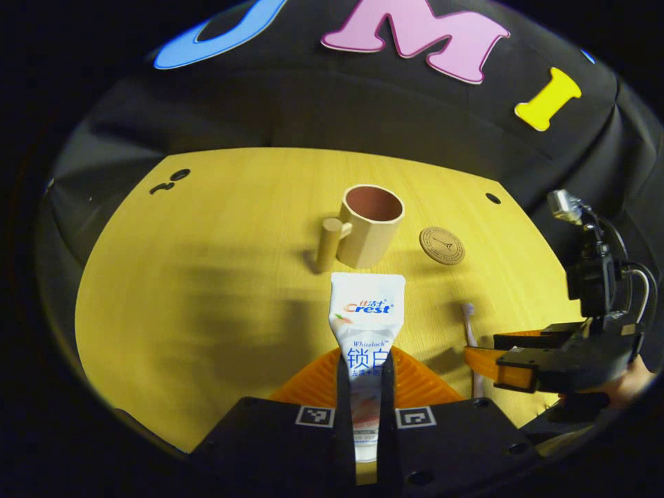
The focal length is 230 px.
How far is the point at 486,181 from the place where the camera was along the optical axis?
578 mm

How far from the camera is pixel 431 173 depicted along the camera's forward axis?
20.41 inches

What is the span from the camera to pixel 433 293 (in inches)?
11.23

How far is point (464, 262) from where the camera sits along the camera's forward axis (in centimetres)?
33.0

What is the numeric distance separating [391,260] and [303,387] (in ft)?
0.850

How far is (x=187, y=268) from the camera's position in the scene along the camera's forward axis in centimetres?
26.3

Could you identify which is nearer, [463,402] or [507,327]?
[463,402]

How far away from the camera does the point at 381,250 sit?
0.280 m

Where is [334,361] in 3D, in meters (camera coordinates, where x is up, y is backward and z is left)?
(-0.075, -0.116, 0.001)

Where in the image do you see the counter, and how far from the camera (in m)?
[217,290], 0.252 m

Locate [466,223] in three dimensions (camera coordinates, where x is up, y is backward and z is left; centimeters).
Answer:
(6.5, -40.4, -28.2)

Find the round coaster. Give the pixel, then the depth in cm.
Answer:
[442,246], 34.7 cm

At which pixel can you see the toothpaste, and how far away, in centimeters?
(367, 325), 12.3 centimeters

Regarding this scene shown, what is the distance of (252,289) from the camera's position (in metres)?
0.260

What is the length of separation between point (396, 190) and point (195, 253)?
1.295ft

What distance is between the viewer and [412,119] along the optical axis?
1.325 ft

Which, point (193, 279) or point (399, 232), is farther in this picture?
point (399, 232)

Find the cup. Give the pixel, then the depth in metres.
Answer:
(371, 225), 0.235 metres

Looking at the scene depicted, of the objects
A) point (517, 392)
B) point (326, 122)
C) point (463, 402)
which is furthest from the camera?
point (326, 122)

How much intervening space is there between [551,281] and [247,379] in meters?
0.614

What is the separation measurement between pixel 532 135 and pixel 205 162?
2.912 feet
